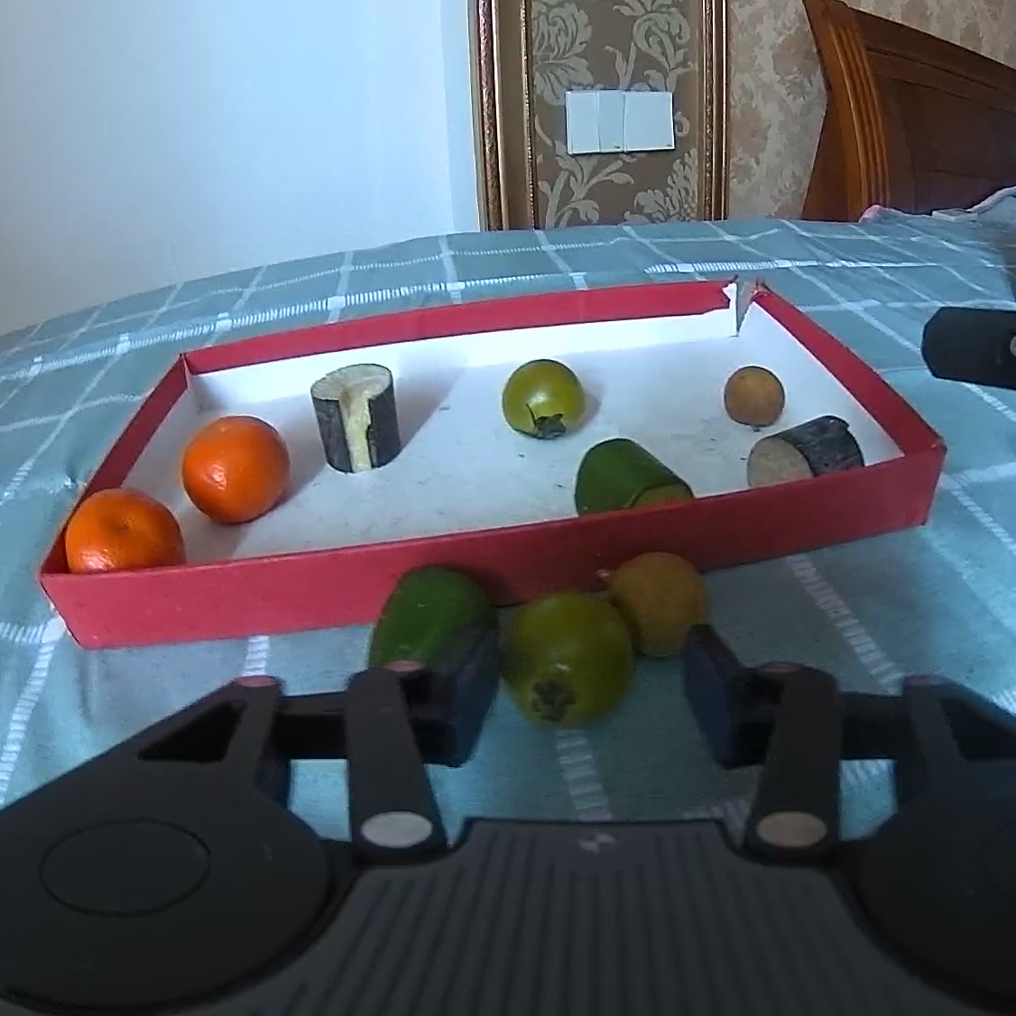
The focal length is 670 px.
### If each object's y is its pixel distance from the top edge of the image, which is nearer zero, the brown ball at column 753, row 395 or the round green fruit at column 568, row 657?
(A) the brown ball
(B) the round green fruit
A

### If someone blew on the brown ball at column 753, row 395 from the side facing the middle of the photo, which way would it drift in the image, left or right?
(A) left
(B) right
B

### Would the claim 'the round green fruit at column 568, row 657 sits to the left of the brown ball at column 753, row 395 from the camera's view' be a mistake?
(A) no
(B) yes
A

